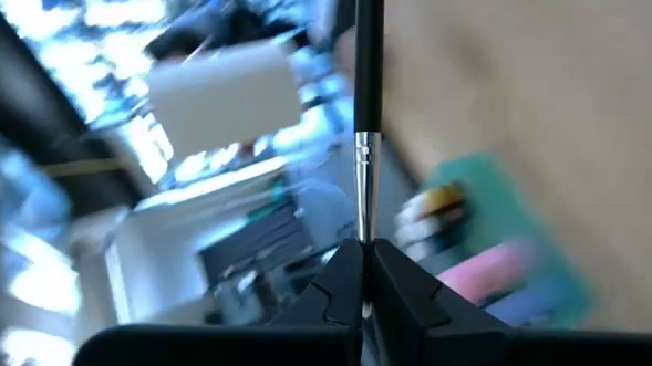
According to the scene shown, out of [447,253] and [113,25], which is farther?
[113,25]

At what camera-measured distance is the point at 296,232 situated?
4748 millimetres

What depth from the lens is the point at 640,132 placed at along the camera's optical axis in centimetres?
31.6

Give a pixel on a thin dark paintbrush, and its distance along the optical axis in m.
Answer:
[362, 122], 0.099 m

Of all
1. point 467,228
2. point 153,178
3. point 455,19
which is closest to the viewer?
point 455,19

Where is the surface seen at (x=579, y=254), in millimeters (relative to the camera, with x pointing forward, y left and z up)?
(412, -298, -85)

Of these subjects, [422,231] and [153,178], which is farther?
[153,178]

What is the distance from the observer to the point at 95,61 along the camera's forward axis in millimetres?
3288

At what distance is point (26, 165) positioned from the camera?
132.97 inches

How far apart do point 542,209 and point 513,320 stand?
142 millimetres

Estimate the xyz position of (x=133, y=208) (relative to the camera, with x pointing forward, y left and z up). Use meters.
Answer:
(3.999, 2.151, -0.285)

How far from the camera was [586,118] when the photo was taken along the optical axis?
356mm

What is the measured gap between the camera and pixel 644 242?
1.120ft

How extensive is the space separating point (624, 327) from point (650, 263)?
9.5 cm

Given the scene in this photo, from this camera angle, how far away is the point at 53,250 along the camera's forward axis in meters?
3.182

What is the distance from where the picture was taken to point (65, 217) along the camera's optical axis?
365.3 cm

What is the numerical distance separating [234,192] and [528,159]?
4.425 meters

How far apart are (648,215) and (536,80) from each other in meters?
0.173
